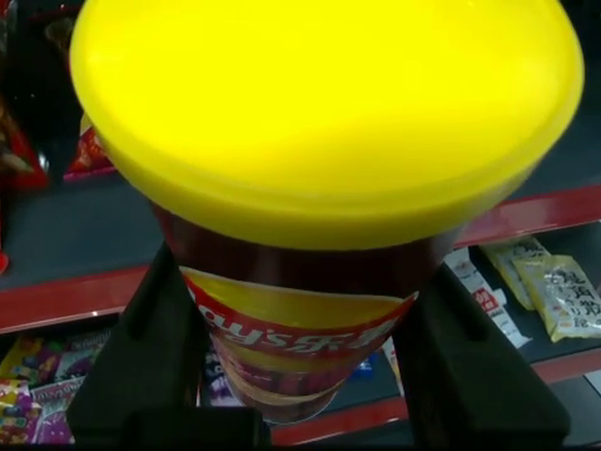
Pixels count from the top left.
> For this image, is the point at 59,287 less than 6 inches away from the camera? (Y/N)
N.
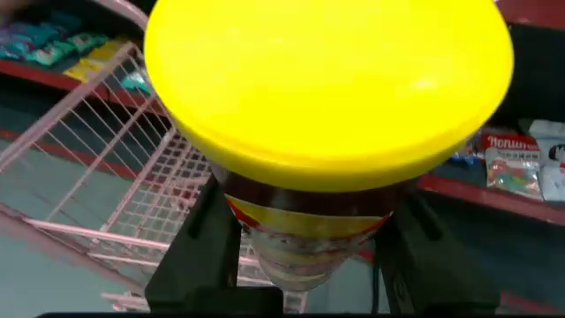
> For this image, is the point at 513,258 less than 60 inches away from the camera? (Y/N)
Y.
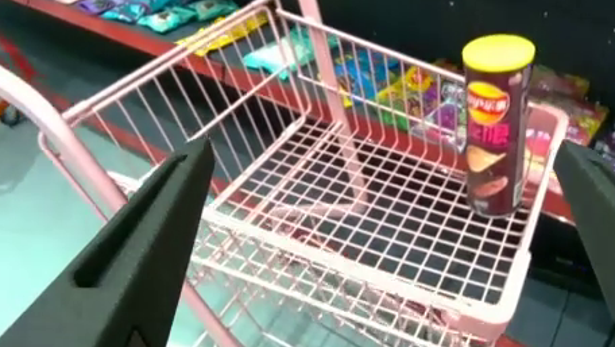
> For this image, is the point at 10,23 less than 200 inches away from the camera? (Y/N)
Y.
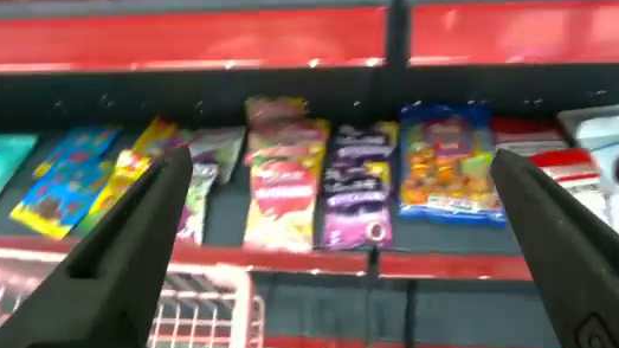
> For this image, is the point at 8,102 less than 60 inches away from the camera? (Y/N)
Y.
